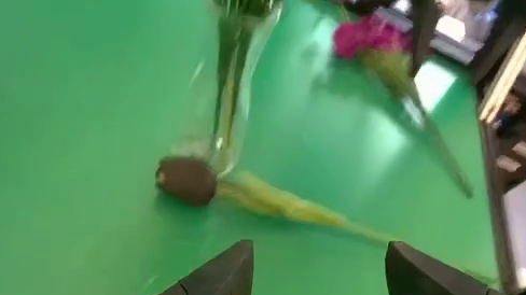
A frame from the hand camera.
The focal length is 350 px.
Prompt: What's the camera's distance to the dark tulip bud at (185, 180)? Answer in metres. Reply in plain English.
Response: The dark tulip bud at (185, 180) has a depth from the camera of 0.262 metres.

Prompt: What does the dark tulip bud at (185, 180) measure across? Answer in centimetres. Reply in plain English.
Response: The span of the dark tulip bud at (185, 180) from edge to edge is 4.6 centimetres.

